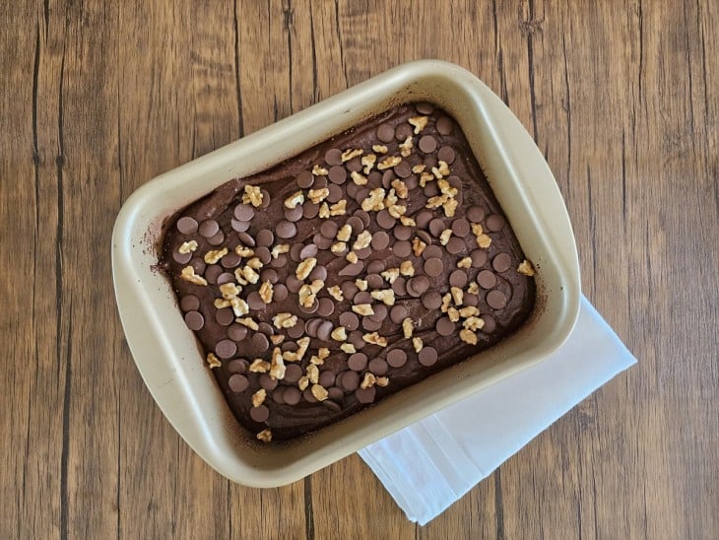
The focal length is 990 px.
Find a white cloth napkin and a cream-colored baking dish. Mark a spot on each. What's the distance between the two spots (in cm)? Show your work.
White cloth napkin: at (499, 425), depth: about 72.9 cm
Cream-colored baking dish: at (274, 147), depth: about 67.0 cm
Difference across the image: about 25.4 cm
Depth difference = 72.9 - 67.0 = 5.9 cm
Straight-line distance = sqrt(difference across the image^2 + depth difference^2) = sqrt(25.4^2 + 5.9^2) = 26.1 cm
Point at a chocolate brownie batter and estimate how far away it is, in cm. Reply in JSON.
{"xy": [347, 272], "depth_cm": 69.4}
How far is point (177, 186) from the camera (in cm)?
65.3
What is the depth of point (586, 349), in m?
0.731
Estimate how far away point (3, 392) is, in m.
0.728
